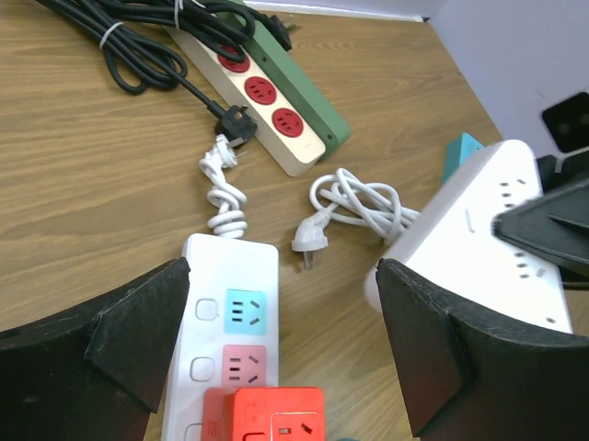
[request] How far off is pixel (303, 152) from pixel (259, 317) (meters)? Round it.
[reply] About 0.18 m.
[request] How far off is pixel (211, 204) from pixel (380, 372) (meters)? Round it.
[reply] About 0.23 m.
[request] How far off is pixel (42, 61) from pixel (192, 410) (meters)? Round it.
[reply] About 0.32 m.
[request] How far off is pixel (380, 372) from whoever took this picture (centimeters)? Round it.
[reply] About 35 cm.
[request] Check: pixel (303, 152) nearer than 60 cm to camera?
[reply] Yes.
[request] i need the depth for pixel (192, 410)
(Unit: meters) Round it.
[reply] About 0.24 m.
